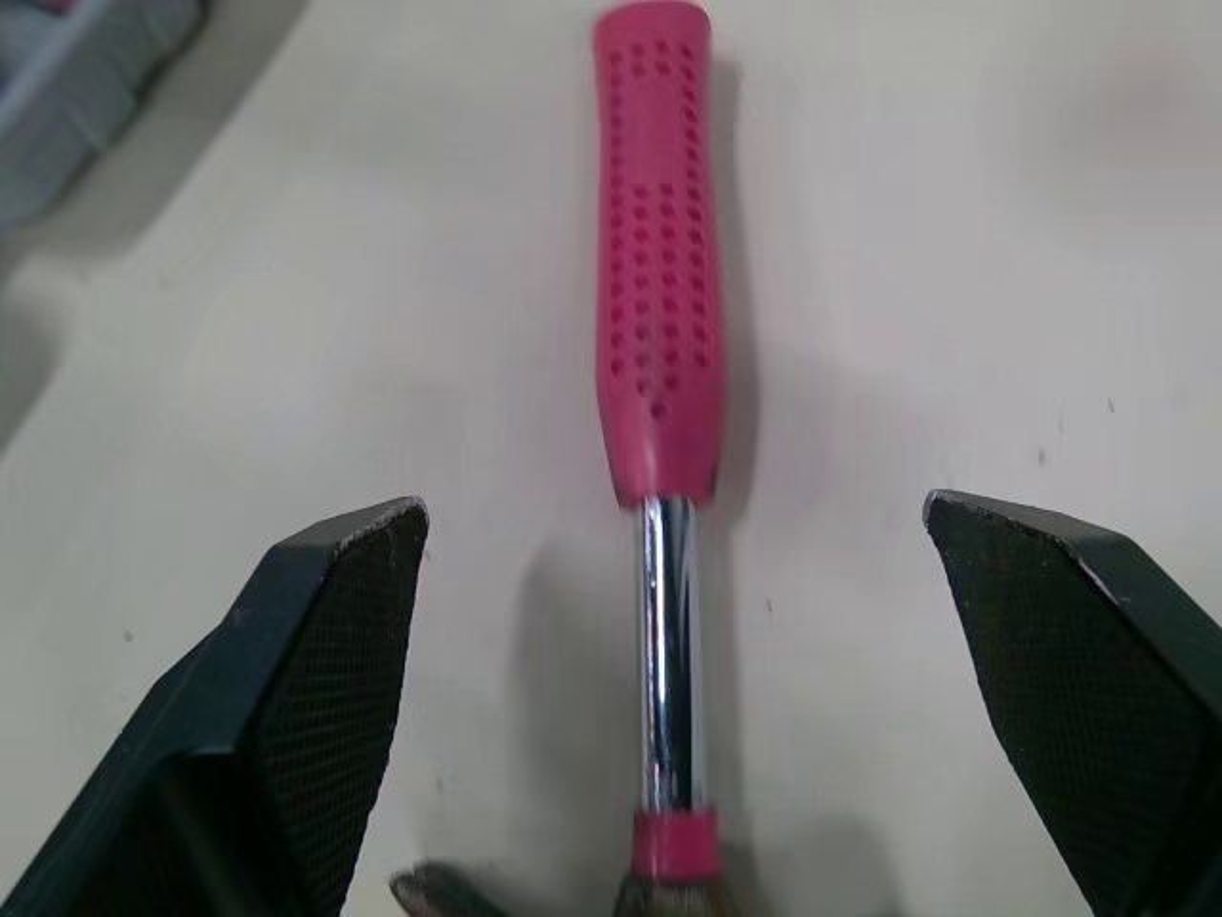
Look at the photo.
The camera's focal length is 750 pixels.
**Question:** In the picture, is moving to the grey plastic tool case near [79, 65] from the centre a move towards or away from the right edge?
A) away from B) towards
**Answer:** A)

**Question:** To move the grey plastic tool case near [79, 65] toward the frame edge it is already nearest, should the wrist yaw right or left?
A) left B) right
**Answer:** B)

